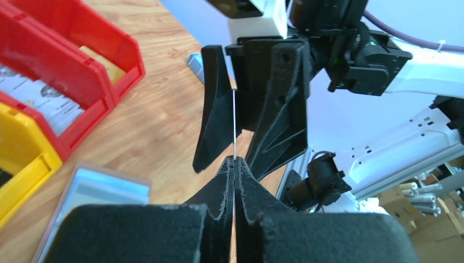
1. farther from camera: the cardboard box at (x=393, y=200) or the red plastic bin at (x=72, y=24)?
The cardboard box
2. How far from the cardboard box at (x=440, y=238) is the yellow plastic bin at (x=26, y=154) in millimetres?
About 3160 millimetres
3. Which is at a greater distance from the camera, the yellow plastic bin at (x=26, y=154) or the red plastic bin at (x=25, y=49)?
The red plastic bin
